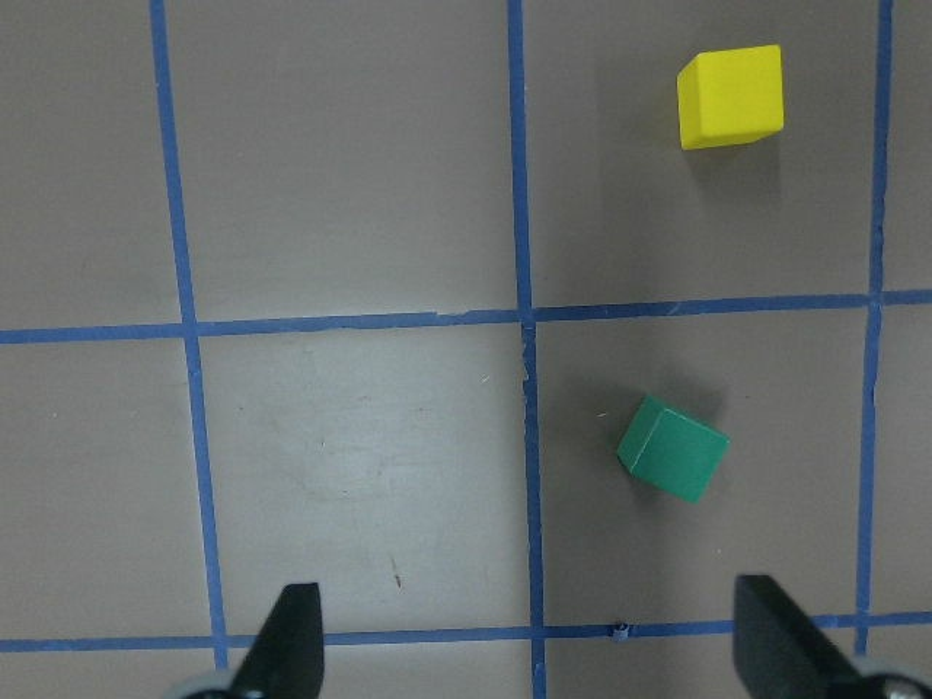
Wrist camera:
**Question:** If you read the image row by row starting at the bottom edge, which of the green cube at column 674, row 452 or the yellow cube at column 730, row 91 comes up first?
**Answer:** The green cube.

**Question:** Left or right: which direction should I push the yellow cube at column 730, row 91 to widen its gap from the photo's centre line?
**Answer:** Right.

